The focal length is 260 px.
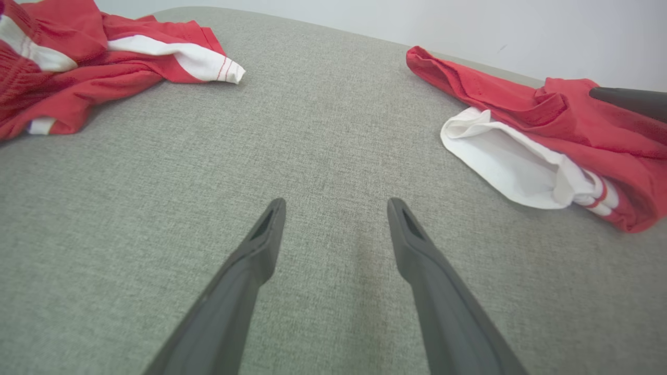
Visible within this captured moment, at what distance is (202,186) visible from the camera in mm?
148

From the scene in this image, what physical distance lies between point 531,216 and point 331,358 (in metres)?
0.16

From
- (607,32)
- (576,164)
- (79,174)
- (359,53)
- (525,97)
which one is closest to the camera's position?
(79,174)

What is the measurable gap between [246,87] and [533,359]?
10.21 inches

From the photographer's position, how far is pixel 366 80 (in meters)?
0.24

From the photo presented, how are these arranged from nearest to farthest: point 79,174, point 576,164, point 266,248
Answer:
1. point 266,248
2. point 79,174
3. point 576,164

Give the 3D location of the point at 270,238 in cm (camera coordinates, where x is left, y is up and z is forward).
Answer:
(2.2, -1.4, 8.7)

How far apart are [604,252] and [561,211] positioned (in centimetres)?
3.6

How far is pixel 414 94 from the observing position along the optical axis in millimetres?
236

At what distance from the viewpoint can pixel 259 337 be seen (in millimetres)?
113

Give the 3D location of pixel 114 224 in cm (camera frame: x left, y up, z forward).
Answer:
(11.7, -1.4, 13.0)

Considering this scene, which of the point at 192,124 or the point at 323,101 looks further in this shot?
the point at 323,101

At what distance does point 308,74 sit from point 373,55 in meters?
0.10

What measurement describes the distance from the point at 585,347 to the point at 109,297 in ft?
0.80

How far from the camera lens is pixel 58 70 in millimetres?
151

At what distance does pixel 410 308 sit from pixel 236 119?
0.549 feet

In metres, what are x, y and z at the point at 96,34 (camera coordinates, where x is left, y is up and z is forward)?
(0.182, 0.126, 0.180)

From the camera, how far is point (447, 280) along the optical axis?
0.230 feet

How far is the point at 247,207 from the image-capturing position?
0.474ft

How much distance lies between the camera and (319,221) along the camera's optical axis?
0.14 meters

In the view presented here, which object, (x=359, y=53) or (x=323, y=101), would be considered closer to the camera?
(x=323, y=101)

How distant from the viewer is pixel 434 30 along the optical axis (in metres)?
0.51

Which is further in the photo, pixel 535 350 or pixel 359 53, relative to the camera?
pixel 359 53
